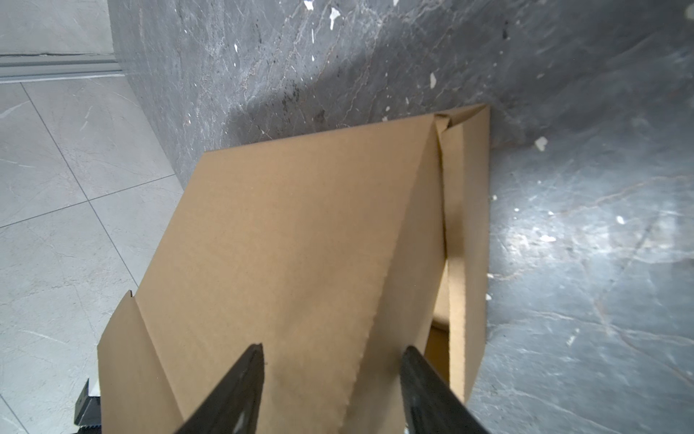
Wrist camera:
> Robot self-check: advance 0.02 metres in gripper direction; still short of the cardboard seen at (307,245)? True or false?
true
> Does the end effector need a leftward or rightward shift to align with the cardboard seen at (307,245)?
left
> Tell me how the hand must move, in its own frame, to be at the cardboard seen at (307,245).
left by 0.014 metres / up by 0.026 metres / forward by 0.035 metres
